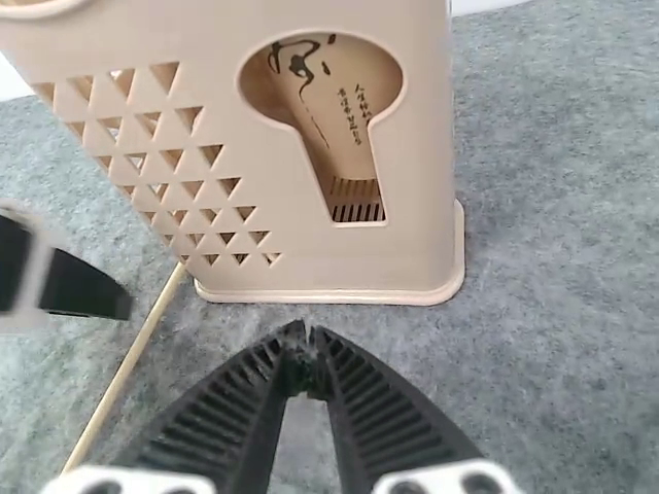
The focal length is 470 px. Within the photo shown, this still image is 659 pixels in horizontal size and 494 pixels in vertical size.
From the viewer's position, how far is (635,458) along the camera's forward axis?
0.532ft

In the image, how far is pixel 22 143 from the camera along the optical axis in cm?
43.6

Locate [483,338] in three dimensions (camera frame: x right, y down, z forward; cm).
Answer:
(6.8, 4.0, 20.2)

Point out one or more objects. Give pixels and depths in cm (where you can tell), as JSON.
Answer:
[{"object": "chopstick", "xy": [129, 366]}, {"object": "basket", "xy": [308, 175], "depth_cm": 17.6}]

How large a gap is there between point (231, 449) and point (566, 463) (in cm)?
13.9

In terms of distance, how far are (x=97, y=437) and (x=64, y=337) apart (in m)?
0.077

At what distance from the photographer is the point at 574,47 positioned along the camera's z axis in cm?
29.4

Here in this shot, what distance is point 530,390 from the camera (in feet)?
0.608

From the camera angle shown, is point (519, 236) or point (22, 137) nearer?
point (519, 236)

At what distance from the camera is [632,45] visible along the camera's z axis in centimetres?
28.4

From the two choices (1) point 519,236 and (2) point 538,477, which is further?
(1) point 519,236

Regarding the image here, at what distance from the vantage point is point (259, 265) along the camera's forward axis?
0.768 ft

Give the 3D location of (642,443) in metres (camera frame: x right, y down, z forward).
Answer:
(0.111, 0.069, 0.163)

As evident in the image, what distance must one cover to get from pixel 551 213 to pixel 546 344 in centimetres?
6.9

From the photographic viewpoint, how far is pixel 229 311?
0.838 feet

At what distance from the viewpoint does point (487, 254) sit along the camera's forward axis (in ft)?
0.738

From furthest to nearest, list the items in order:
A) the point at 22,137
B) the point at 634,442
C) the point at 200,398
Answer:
the point at 22,137 → the point at 634,442 → the point at 200,398

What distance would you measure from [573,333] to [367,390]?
130 millimetres
